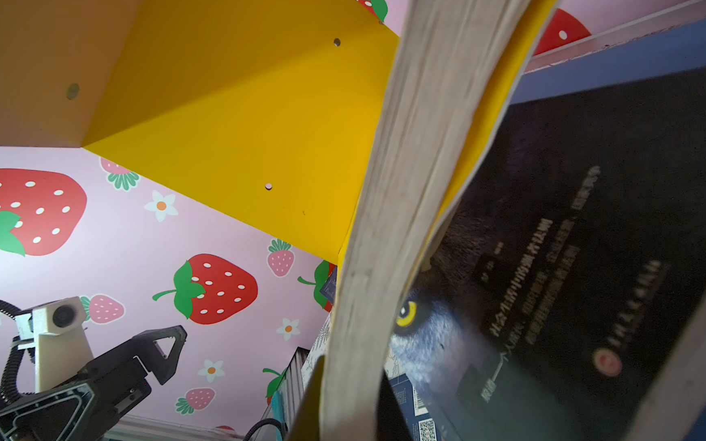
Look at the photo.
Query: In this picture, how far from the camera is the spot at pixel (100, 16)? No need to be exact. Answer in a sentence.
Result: The distance from the camera to the spot at pixel (100, 16) is 6 inches.
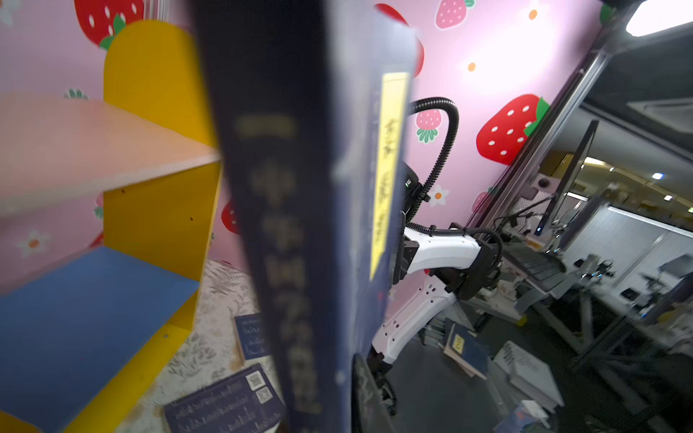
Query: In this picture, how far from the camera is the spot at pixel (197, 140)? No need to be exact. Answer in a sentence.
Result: The distance from the camera to the spot at pixel (197, 140) is 16 inches.
